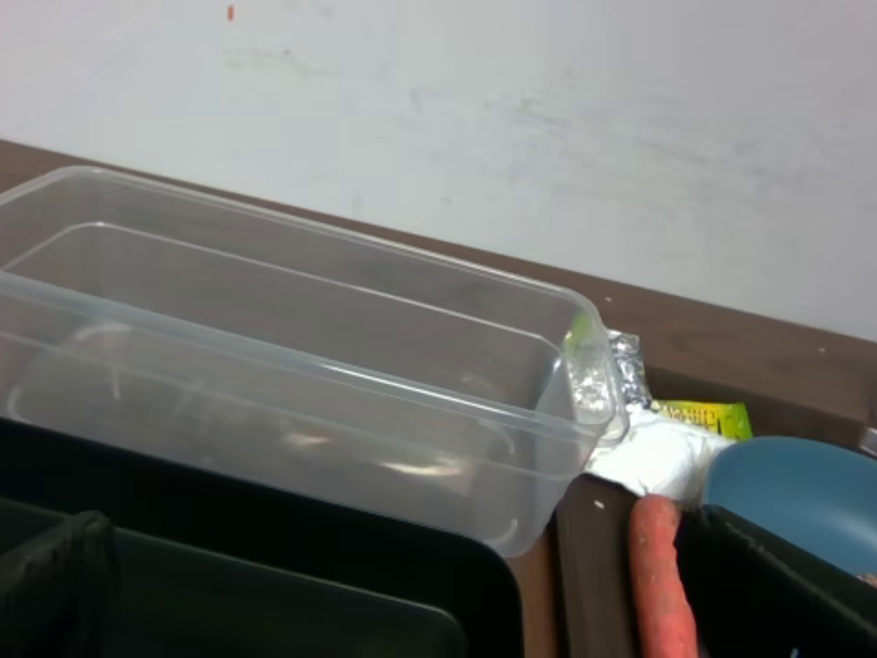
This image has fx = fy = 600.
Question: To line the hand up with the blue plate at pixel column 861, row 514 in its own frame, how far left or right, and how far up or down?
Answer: Aligning the claw with the blue plate at pixel column 861, row 514 in the gripper's own frame takes 272 mm right and 178 mm down.

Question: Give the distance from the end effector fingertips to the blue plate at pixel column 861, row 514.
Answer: The blue plate at pixel column 861, row 514 is located 379 mm from the end effector's fingertips.

